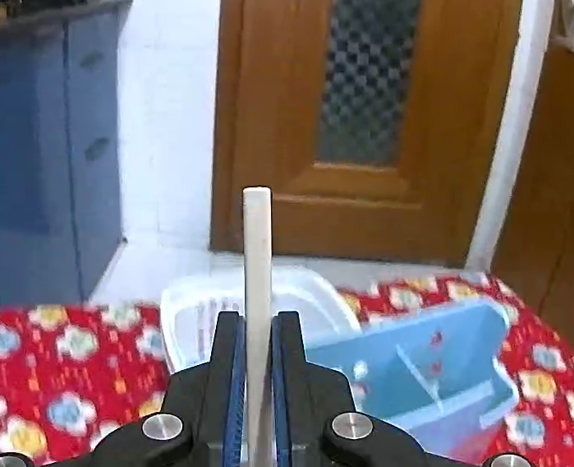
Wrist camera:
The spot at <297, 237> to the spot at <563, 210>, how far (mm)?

823

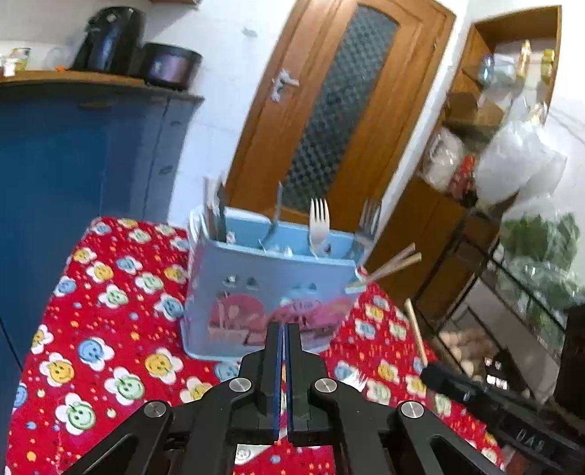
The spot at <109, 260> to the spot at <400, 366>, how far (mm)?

459

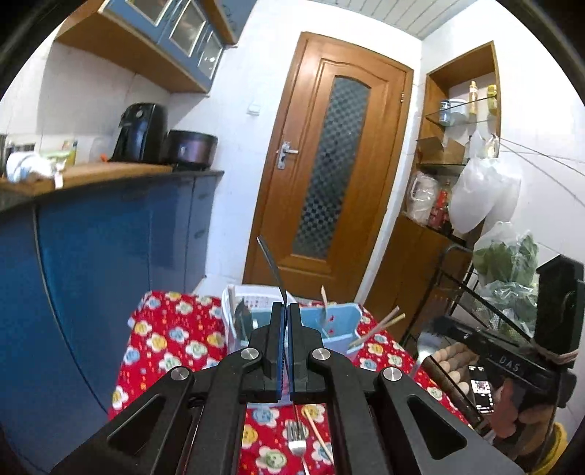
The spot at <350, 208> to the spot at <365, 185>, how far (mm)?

188

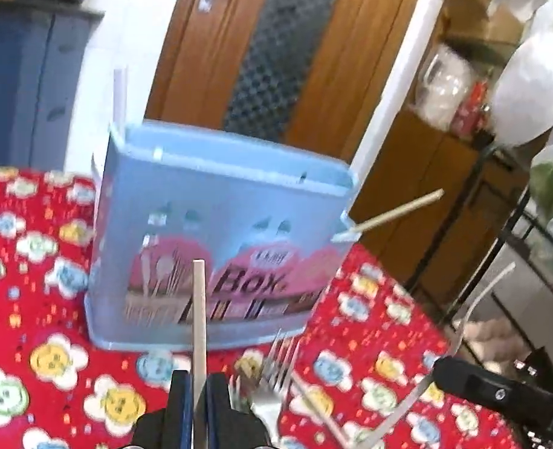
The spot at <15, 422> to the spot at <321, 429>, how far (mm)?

206

